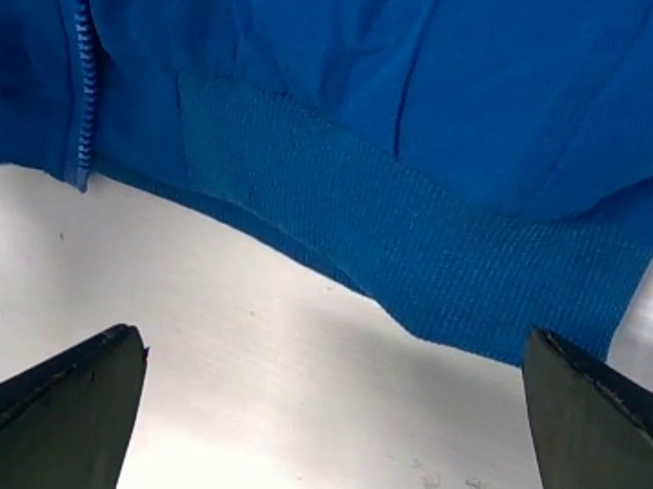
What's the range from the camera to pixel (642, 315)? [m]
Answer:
0.189 m
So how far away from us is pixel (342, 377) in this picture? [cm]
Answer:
24.3 cm
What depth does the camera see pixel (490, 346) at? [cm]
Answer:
18.4 cm
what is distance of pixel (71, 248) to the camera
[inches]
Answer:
11.7 in
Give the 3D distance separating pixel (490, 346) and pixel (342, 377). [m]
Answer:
0.072 m
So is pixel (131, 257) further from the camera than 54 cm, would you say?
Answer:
Nope
